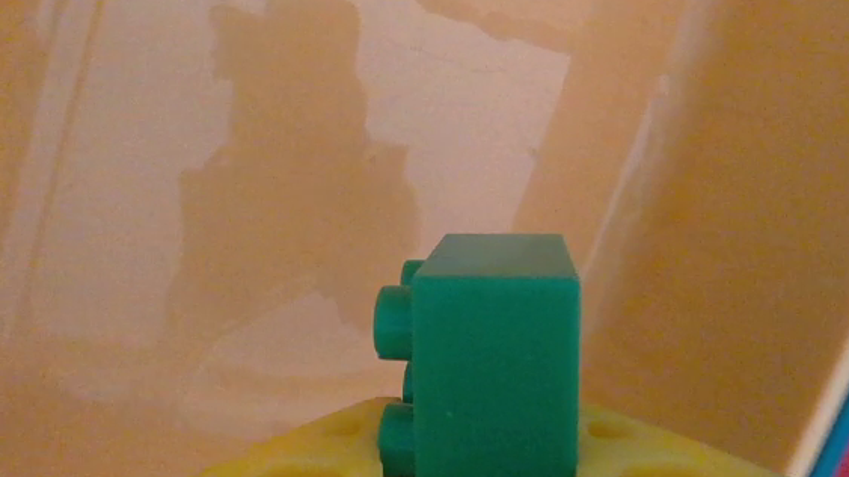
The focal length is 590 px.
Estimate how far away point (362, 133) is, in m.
0.131
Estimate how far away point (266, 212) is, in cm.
12.9
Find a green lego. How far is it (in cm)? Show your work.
Pixel: (484, 316)
Opposite edges: (412, 401), (578, 401)
Apparent size = 578 - 412 = 166 px
Physical size ~ 1.9 cm
Distance = focal length * physical size / apparent size = 590 * 1.9 / 166 = 6.8 cm
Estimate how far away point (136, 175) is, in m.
0.119
